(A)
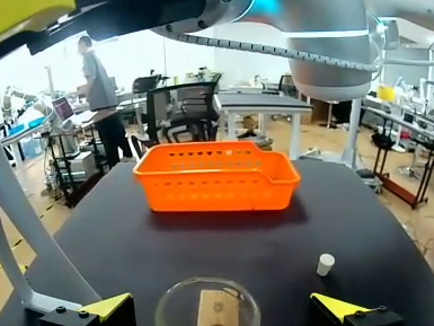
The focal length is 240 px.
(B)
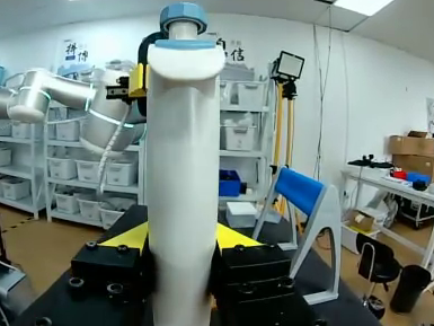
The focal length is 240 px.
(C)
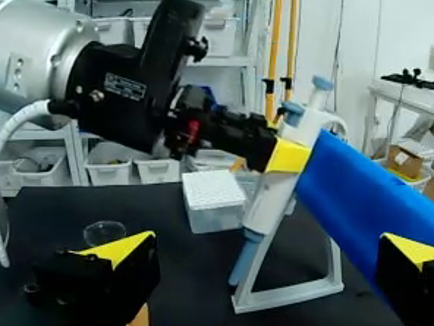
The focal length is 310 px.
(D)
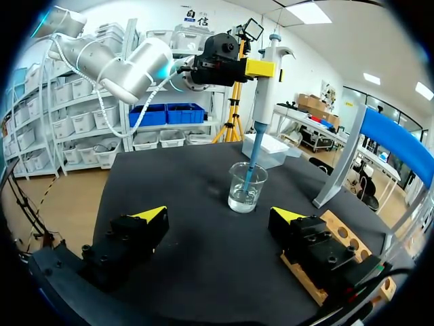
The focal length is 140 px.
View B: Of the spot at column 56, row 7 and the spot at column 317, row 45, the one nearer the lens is the spot at column 56, row 7.
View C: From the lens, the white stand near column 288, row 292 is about 40.9 cm away.
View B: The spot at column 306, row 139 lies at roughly 278.7 cm from the camera.
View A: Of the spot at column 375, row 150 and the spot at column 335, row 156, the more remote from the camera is the spot at column 375, row 150.
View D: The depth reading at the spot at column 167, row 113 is 142.1 cm.
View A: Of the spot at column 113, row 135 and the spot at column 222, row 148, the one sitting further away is the spot at column 113, row 135.
